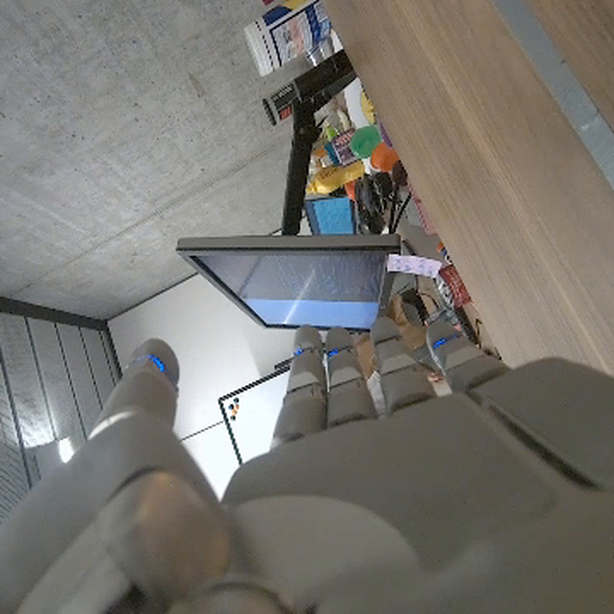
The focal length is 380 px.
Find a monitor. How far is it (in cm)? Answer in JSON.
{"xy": [301, 280], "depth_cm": 75.2}
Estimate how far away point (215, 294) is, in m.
2.46
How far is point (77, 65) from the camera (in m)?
1.00
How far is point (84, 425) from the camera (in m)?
2.01
